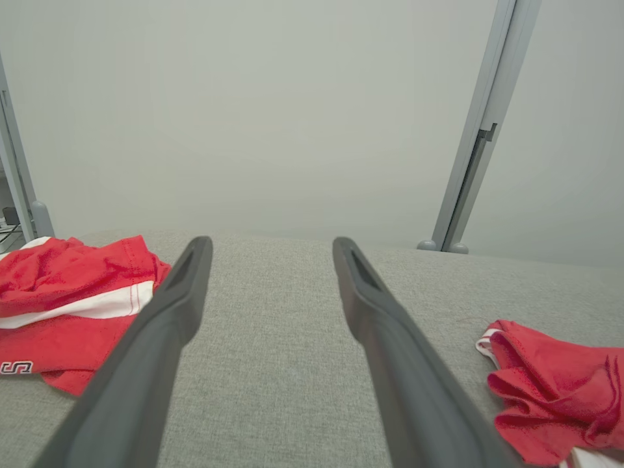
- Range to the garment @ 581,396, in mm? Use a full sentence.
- The z-distance from the camera to the garment @ 581,396 is 198 millimeters.
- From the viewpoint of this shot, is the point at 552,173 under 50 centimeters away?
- no
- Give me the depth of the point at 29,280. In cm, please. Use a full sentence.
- The estimated depth of the point at 29,280 from the camera is 23.2 centimeters.
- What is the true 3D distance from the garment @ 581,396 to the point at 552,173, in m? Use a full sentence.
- In the real scene, the garment @ 581,396 and the point at 552,173 are separated by 0.608 meters, point to point.
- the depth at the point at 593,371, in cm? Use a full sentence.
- Along the camera's viewing axis, the point at 593,371 is 22.3 centimeters out.
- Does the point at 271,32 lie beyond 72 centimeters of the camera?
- no
